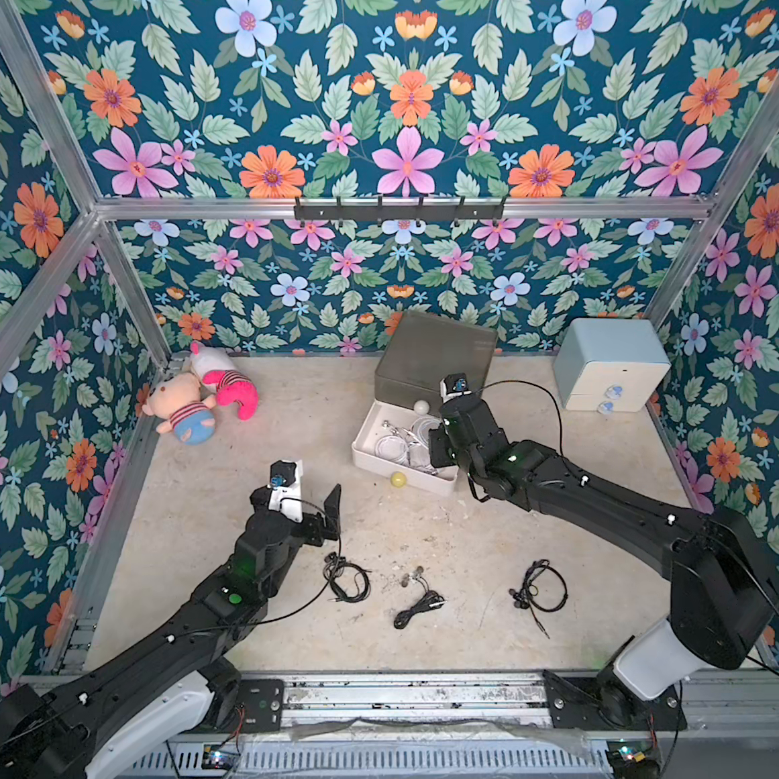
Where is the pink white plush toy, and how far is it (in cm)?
(217, 371), 106.2 cm
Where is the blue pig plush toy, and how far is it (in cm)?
(176, 396), 105.2 cm
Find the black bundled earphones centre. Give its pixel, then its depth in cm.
(431, 598), 84.9 cm
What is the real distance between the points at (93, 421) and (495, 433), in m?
0.811
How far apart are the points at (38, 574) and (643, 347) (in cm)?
121.5
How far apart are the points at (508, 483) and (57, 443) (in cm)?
79.0
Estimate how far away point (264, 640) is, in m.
0.820
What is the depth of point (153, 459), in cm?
104.6
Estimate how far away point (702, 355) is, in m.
1.014
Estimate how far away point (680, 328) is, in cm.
108.5
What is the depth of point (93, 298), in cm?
99.2
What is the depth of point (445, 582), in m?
0.877
